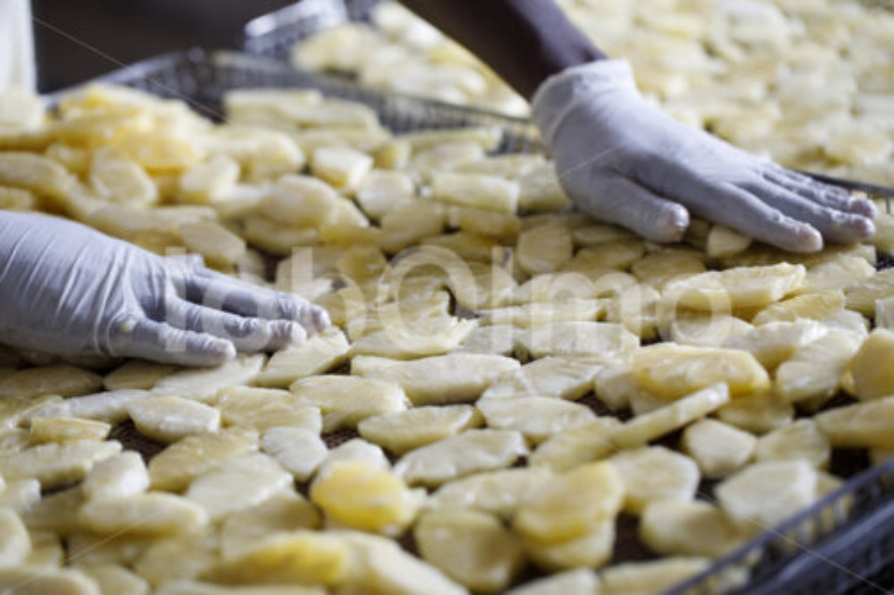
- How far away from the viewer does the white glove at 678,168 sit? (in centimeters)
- 81.8cm
